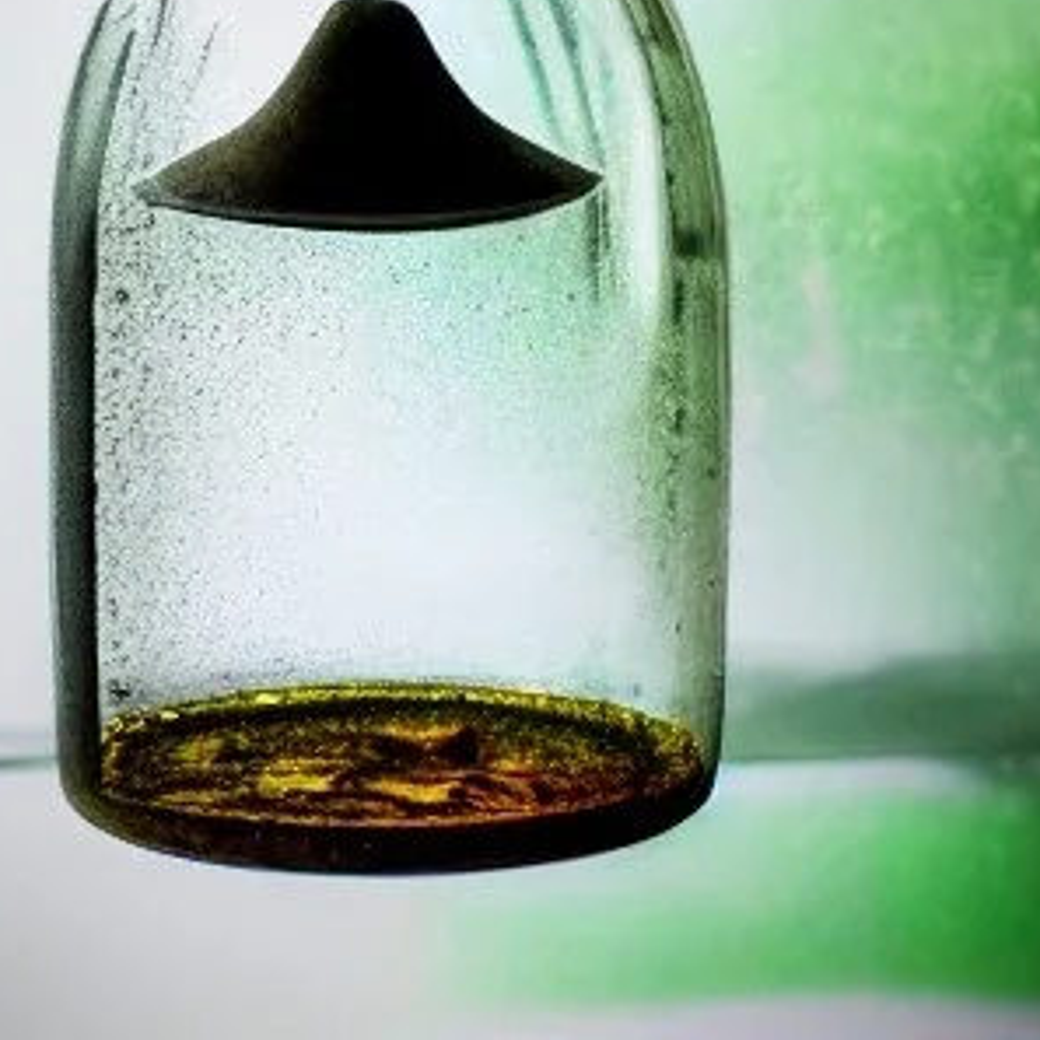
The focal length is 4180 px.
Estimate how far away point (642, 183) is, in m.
1.041
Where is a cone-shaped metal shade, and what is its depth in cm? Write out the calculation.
Pixel: (369, 141)
Edge pixels: (138, 190), (597, 176)
Span in pixels = sqrt((597 - 138)^2 + (190 - 176)^2) = 459 px
Real span ≈ 9.4 cm
Distance = focal length * real span / span in pixels = 4180 * 9.4 / 459 = 85.6 cm
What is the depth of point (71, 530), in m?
0.968
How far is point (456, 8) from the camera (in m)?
1.239
